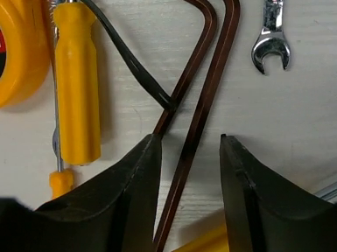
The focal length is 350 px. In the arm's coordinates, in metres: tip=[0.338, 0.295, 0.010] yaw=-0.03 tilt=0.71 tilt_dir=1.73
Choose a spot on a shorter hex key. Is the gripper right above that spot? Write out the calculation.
Shorter hex key: at (188, 74)
Going straight down, the gripper lands at: (190, 141)
Offset right in the image ≈ -0.001 m
Offset up in the image ≈ 0.029 m
Image right, in the arm's axes = (cos(yaw), sin(yaw)) = (cos(-0.03), sin(-0.03)) = (1.000, -0.030)
Image up, in the arm's axes = (-sin(yaw), cos(yaw)) = (0.030, 1.000)
Move = offset right · image right + offset up · image up = -0.001 · (1.000, -0.030) + 0.029 · (0.030, 1.000) = (0.000, 0.029) m
Target = tip + move = (0.338, 0.295) + (0.000, 0.029) = (0.338, 0.324) m
Length of the move = √(0.000² + 0.029²) = 0.029 m
Lined up (within 0.02 m)? 0.029 ≥ 0.02, so no
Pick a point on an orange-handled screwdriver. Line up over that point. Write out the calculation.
Orange-handled screwdriver: at (77, 87)
Going straight down, the gripper lands at: (190, 141)
Offset right in the image ≈ -0.045 m
Offset up in the image ≈ 0.025 m
Image right, in the arm's axes = (cos(yaw), sin(yaw)) = (cos(-0.03), sin(-0.03)) = (1.000, -0.030)
Image up, in the arm's axes = (-sin(yaw), cos(yaw)) = (0.030, 1.000)
Move = offset right · image right + offset up · image up = -0.045 · (1.000, -0.030) + 0.025 · (0.030, 1.000) = (-0.044, 0.026) m
Target = tip + move = (0.338, 0.295) + (-0.044, 0.026) = (0.294, 0.321) m
Length of the move = √((-0.044)² + 0.026²) = 0.051 m
Already lined up (within 0.02 m)? 0.051 ≥ 0.02, so no
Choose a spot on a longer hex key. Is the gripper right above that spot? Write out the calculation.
Longer hex key: at (213, 74)
Going straight down, the gripper lands at: (190, 141)
Offset right in the image ≈ 0.009 m
Offset up in the image ≈ 0.029 m
Image right, in the arm's axes = (cos(yaw), sin(yaw)) = (cos(-0.03), sin(-0.03)) = (1.000, -0.030)
Image up, in the arm's axes = (-sin(yaw), cos(yaw)) = (0.030, 1.000)
Move = offset right · image right + offset up · image up = 0.009 · (1.000, -0.030) + 0.029 · (0.030, 1.000) = (0.010, 0.029) m
Target = tip + move = (0.338, 0.295) + (0.010, 0.029) = (0.348, 0.324) m
Length of the move = √(0.010² + 0.029²) = 0.031 m
Lined up (within 0.02 m)? 0.031 ≥ 0.02, so no
